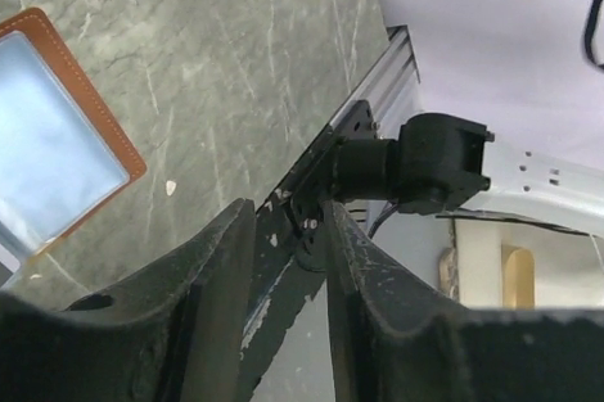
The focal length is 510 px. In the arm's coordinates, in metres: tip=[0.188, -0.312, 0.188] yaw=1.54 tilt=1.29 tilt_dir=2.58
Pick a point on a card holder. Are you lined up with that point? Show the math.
Card holder: pixel (5, 121)
Where the gripper would land if it went straight down: (5, 209)
Error right in the picture ~ -0.009 m
Error up in the picture ~ 0.039 m
Picture right, in the arm's axes = (cos(yaw), sin(yaw)) = (cos(1.54), sin(1.54)) = (0.031, 1.000)
Picture up, in the arm's axes = (-sin(yaw), cos(yaw)) = (-1.000, 0.031)
Move = error right * picture right + error up * picture up = -0.009 * (0.031, 1.000) + 0.039 * (-1.000, 0.031) = (-0.039, -0.008) m
Goal = tip + move = (0.188, -0.312) + (-0.039, -0.008) = (0.149, -0.320) m
Length of the move = sqrt((-0.039)**2 + (-0.008)**2) = 0.040 m
Lined up (within 0.02 m)? 0.040 >= 0.02, so no
